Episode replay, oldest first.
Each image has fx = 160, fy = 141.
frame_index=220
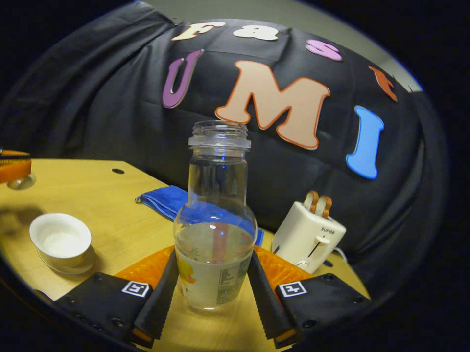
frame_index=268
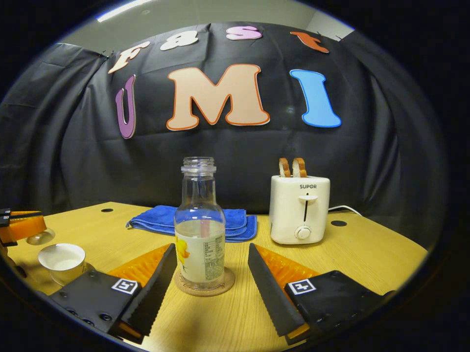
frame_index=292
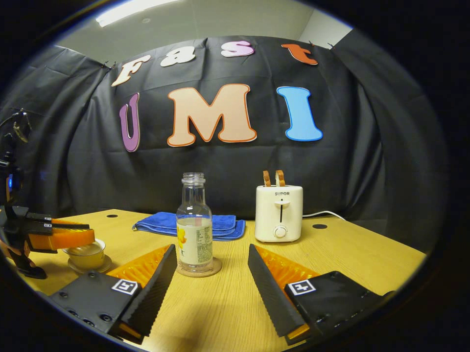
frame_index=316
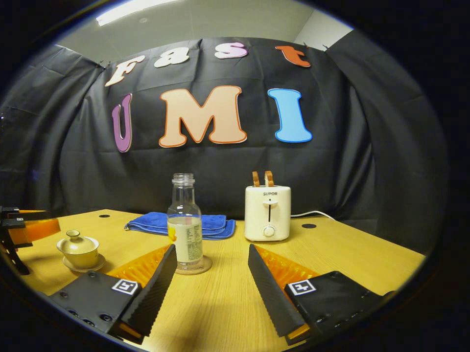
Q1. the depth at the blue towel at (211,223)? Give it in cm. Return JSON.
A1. {"estimate_cm": 47.8}

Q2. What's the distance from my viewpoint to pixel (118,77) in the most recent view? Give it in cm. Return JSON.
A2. {"estimate_cm": 64.4}

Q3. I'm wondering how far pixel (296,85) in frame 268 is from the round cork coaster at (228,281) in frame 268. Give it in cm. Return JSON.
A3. {"estimate_cm": 68.0}

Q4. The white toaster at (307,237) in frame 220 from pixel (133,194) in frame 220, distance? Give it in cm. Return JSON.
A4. {"estimate_cm": 49.0}

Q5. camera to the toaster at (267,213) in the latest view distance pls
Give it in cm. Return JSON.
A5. {"estimate_cm": 37.6}

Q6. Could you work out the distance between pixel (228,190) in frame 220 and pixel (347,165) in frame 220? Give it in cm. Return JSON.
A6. {"estimate_cm": 53.3}

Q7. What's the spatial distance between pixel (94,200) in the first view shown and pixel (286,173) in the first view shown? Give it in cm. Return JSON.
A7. {"estimate_cm": 57.4}

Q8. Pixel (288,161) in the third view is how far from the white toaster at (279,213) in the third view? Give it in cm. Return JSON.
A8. {"estimate_cm": 29.9}

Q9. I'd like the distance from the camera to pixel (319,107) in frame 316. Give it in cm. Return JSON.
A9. {"estimate_cm": 58.7}

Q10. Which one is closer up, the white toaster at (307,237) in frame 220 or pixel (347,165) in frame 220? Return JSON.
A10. {"estimate": "white toaster at (307,237) in frame 220"}

